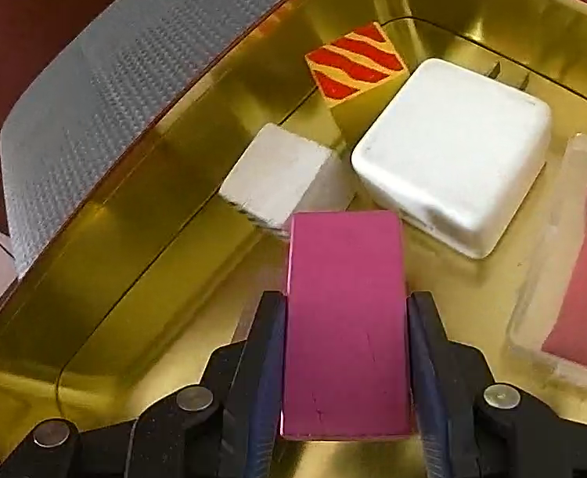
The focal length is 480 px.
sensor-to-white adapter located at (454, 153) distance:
5.6 in.
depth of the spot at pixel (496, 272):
6.0 in.
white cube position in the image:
(287, 180)
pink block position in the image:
(346, 323)
